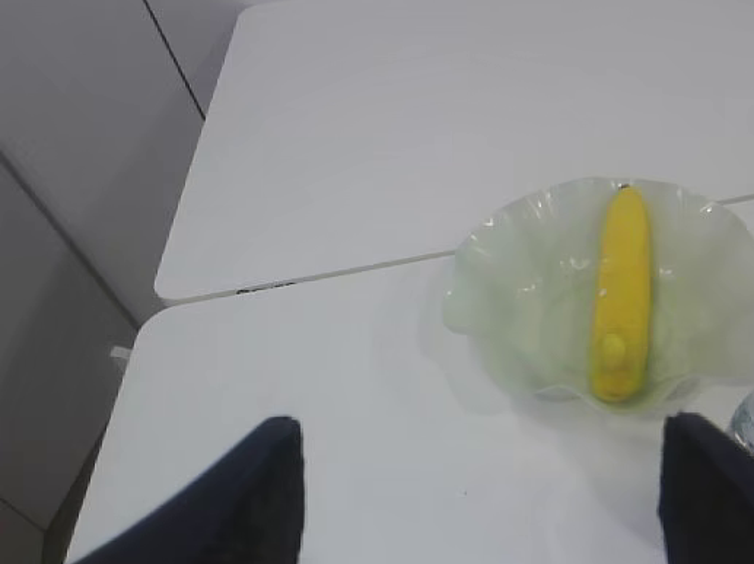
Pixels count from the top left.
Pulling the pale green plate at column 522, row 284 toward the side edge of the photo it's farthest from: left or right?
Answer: left
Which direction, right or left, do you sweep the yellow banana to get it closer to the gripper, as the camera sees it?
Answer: left
